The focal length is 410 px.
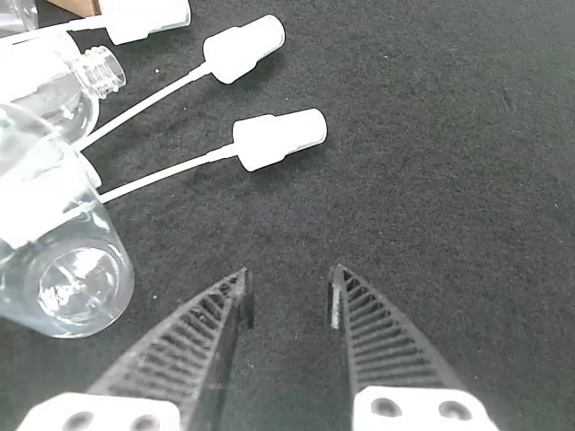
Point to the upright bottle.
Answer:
(54, 260)

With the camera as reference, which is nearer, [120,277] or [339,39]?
[120,277]

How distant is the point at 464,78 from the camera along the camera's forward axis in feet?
0.784

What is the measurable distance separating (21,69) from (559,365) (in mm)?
262

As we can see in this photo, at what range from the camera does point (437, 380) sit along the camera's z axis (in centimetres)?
8.1

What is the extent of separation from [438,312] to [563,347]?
0.063 m

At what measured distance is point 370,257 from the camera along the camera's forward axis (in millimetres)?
189

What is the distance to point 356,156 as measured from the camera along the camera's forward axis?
0.207 meters

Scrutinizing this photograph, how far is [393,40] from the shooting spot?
0.240 metres

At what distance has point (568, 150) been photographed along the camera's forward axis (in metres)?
0.234

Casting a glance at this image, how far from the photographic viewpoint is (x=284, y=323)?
17.2 centimetres

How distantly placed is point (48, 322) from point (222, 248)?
2.73 inches

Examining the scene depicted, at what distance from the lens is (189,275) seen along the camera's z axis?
172 mm

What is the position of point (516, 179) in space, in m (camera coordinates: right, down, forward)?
(0.125, -0.018, 0.220)

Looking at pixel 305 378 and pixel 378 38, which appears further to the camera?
pixel 378 38

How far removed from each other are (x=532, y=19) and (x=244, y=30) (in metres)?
0.200

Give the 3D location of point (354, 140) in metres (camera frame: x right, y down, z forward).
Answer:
(0.037, -0.037, 0.210)
